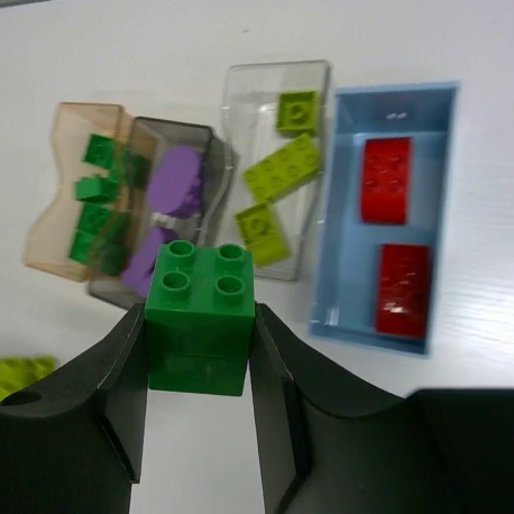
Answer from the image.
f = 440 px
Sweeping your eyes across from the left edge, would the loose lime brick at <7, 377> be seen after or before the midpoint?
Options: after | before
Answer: before
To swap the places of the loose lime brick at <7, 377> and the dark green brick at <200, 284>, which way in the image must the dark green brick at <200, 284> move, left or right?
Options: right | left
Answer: left
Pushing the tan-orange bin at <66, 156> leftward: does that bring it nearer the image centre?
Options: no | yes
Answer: no
